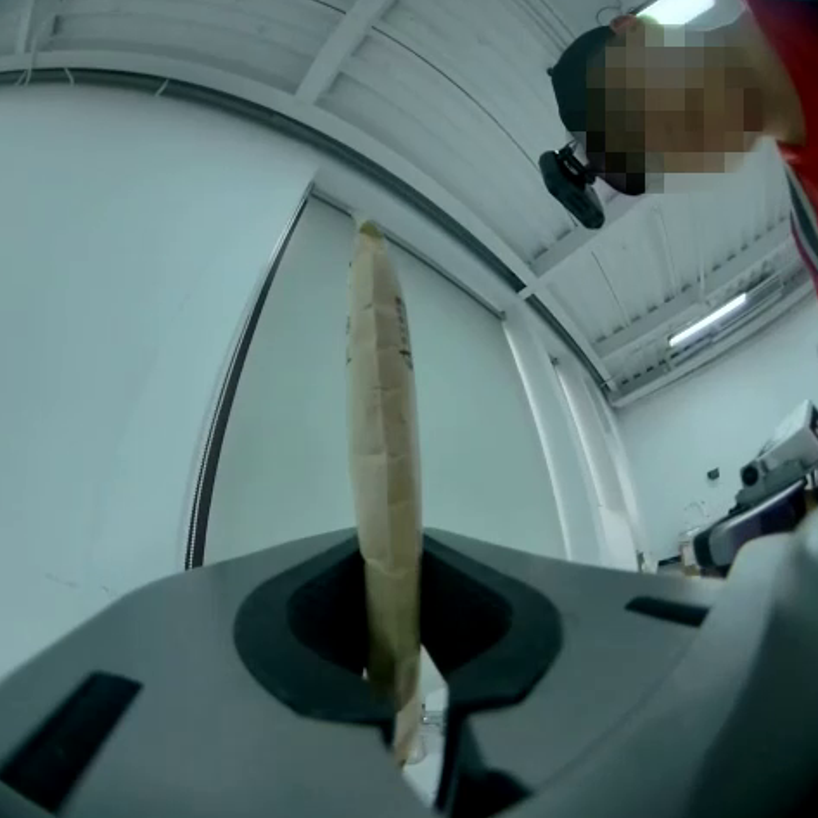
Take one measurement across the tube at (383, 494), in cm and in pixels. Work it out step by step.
Actual size ~ 2.2 cm
Edge pixels: (353, 496), (420, 492)
Apparent size = sqrt((420 - 353)**2 + (496 - 492)**2) = 67 px
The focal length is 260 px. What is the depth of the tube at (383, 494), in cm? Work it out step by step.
Depth = focal length * actual size / apparent size = 260 * 2.2 / 67 = 8.5 cm
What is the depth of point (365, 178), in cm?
108.8
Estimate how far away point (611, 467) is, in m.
1.78
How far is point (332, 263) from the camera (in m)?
0.90
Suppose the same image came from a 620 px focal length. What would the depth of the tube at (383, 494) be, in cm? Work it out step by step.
Depth = focal length * actual size / apparent size = 620 * 2.2 / 67 = 20.4 cm
